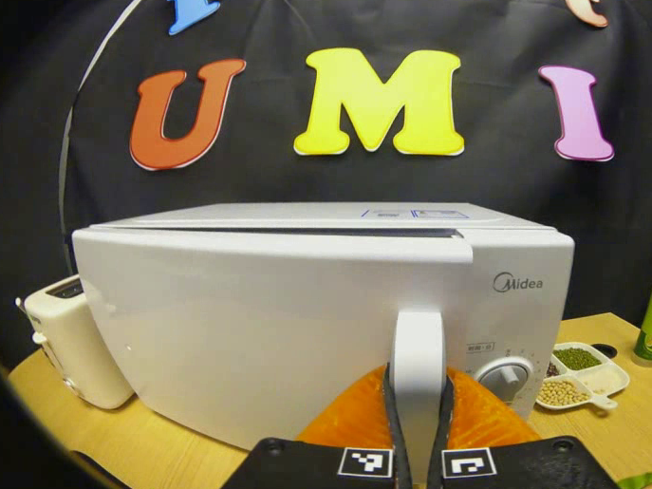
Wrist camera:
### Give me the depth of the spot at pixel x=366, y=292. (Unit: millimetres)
139

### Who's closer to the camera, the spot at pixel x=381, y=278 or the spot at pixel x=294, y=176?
spot at pixel x=381, y=278

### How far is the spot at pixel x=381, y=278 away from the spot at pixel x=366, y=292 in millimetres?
10

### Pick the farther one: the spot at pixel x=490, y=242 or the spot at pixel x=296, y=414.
spot at pixel x=296, y=414

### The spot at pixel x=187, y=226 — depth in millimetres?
214

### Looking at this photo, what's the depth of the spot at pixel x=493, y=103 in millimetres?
494

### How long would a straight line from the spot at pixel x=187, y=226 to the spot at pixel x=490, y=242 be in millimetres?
205

